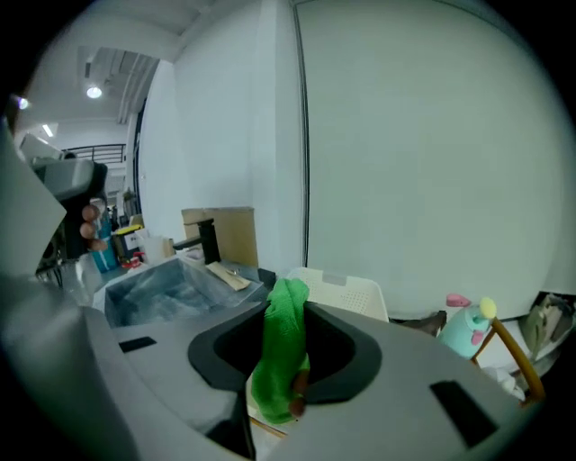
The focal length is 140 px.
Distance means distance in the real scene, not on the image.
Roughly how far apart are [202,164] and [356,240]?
2.609 feet

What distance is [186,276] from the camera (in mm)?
522

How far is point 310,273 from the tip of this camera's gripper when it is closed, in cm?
31.6

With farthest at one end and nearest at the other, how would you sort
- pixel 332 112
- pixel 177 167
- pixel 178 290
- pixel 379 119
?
pixel 177 167 > pixel 178 290 > pixel 332 112 > pixel 379 119

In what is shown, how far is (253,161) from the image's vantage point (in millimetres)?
401

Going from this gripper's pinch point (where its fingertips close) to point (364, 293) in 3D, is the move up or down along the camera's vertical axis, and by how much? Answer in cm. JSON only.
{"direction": "down", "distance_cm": 12.4}

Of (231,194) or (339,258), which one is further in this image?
(339,258)

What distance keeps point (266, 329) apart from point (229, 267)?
400 millimetres

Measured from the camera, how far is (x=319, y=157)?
19.71 inches

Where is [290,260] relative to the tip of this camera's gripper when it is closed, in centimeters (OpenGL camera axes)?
(1.2, -5.4, -41.0)

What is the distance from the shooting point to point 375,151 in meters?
0.408

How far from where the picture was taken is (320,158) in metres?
0.499

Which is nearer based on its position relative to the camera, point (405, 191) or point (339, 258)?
point (405, 191)

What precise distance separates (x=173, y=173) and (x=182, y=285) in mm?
746

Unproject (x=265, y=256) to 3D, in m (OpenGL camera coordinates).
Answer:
(-0.080, -0.081, -0.465)

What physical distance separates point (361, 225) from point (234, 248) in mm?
510

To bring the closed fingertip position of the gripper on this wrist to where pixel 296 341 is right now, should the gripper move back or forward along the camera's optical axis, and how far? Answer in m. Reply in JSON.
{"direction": "back", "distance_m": 0.021}

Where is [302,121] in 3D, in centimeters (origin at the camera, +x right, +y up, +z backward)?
(5.8, 46.6, -47.0)

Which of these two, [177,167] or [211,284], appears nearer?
[211,284]

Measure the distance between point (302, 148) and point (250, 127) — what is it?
0.220 metres

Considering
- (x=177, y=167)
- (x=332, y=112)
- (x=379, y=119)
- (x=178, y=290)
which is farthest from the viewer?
(x=177, y=167)

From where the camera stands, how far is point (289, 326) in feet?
0.288

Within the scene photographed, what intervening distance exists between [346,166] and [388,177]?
161mm

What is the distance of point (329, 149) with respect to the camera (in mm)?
476

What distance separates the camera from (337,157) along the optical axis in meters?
0.473

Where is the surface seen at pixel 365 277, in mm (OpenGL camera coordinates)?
(335, -195, -529)

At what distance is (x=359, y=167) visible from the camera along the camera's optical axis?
44.9cm
